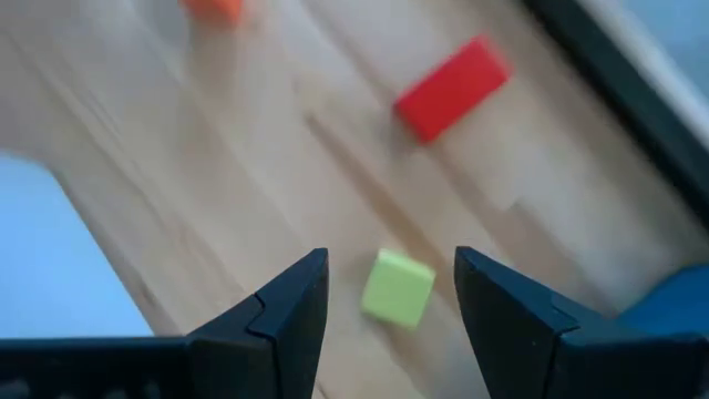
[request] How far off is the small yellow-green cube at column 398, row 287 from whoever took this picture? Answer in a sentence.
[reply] The estimated depth of the small yellow-green cube at column 398, row 287 from the camera is 0.18 m.
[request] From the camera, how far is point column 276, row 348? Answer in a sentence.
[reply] The distance between the lens and point column 276, row 348 is 0.06 m.
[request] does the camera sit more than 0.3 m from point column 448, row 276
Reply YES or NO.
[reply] NO
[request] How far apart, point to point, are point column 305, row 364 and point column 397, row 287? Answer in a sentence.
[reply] Point column 397, row 287 lies at a distance from point column 305, row 364 of about 0.11 m.
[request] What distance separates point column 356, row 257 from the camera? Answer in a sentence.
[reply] Seen from the camera, point column 356, row 257 lies at a depth of 0.21 m.
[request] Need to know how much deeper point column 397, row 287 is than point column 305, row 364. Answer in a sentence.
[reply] Point column 397, row 287 is more remote from the camera than point column 305, row 364 by 0.10 m.
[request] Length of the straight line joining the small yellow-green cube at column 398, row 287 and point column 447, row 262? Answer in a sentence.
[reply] The distance separating the small yellow-green cube at column 398, row 287 and point column 447, row 262 is roughly 0.04 m.
